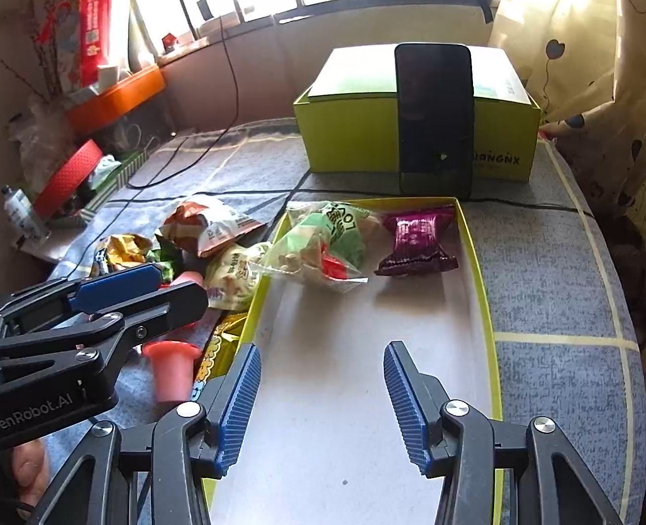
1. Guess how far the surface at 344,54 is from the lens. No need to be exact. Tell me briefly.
Its depth is about 14 in.
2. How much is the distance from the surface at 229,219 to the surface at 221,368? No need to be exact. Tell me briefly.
Roughly 6 in.
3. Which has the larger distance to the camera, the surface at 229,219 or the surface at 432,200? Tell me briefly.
It would be the surface at 229,219.
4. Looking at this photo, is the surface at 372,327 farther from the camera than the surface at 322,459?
Yes.
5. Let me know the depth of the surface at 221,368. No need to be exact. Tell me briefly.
It's 8 in away.
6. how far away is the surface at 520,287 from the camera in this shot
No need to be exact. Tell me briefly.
8 in, roughly.
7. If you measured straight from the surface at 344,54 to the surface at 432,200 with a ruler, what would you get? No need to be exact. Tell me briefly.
About 10 in.
